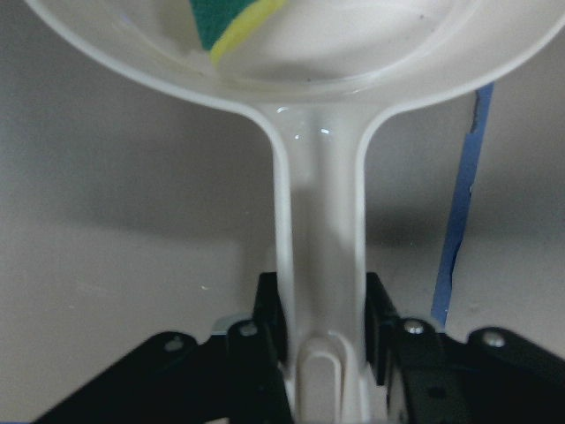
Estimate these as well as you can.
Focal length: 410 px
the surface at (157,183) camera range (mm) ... 198
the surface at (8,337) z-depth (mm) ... 199
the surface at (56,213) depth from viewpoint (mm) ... 194
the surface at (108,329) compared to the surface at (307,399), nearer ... surface at (307,399)
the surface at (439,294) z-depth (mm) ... 224
